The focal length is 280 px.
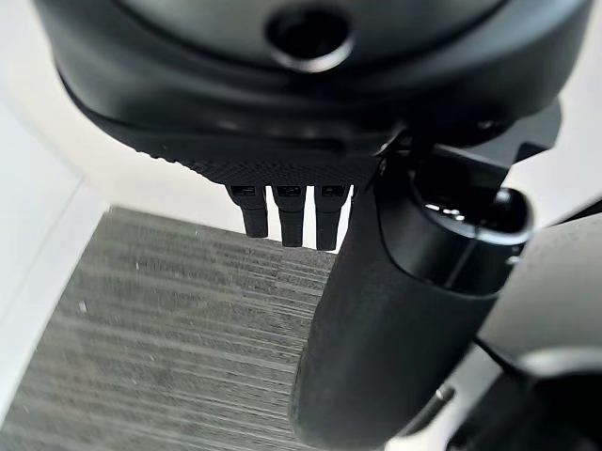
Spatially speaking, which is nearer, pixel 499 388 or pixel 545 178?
pixel 499 388

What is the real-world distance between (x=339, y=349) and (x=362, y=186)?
0.04 metres

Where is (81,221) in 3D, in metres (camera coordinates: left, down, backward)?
(0.469, -0.031, -0.573)

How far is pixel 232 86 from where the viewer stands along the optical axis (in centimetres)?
4.9

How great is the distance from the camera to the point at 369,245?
60 millimetres

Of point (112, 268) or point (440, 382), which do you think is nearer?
point (440, 382)

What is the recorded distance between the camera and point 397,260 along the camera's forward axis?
2.19 inches

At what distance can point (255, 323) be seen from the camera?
22.35 inches

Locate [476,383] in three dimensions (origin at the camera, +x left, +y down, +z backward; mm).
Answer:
(-46, 42, -82)

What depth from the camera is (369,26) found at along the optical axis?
0.04 m

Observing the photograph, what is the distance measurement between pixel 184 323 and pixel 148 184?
278mm

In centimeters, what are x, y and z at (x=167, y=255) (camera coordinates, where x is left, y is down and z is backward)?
(31.0, 3.9, -60.3)

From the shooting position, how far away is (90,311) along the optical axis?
1.793ft

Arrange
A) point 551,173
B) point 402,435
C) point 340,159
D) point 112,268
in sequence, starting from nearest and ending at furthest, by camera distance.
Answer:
point 340,159, point 402,435, point 551,173, point 112,268

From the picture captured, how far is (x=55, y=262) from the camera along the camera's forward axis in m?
0.53

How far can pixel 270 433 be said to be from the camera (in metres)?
0.50

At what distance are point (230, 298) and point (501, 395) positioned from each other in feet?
1.83

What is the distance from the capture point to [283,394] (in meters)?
0.53

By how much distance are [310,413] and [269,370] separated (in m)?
0.49

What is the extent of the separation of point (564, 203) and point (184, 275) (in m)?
0.64

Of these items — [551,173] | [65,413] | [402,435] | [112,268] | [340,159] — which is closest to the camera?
[340,159]

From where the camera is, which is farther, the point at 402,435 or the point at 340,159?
the point at 402,435
